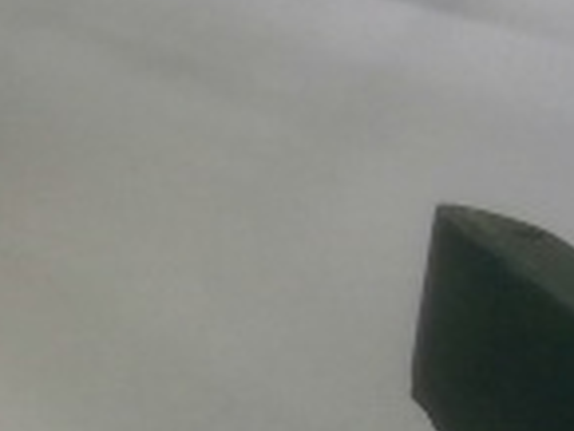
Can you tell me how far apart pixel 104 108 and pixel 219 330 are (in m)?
0.092

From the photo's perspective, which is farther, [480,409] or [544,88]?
[544,88]

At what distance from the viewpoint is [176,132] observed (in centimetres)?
24.7

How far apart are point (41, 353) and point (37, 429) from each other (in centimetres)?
2.0

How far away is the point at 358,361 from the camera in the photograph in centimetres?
19.2

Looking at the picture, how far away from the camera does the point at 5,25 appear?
29.3 centimetres

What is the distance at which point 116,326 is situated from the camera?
19.9 centimetres

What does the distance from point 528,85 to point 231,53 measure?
0.275ft

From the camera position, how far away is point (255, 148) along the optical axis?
0.793 feet

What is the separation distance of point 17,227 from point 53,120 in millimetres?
45

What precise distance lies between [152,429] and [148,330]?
0.026 meters

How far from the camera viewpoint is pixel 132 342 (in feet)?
0.642

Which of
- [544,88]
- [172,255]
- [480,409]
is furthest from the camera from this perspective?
[544,88]

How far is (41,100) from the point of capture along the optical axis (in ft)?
0.857

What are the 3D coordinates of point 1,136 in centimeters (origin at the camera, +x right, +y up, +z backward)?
(-8.6, 2.4, -24.9)

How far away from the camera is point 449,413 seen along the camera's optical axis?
104 mm

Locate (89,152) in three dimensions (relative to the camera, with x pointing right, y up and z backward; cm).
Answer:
(-5.7, 1.8, -24.3)

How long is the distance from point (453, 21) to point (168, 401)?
155 mm

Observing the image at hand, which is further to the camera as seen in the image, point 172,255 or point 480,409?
point 172,255

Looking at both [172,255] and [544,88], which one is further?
[544,88]

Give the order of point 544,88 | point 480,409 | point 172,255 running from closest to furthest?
point 480,409 < point 172,255 < point 544,88

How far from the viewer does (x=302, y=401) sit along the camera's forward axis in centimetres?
18.5

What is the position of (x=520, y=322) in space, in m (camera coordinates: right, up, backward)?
(0.021, -0.010, -0.091)
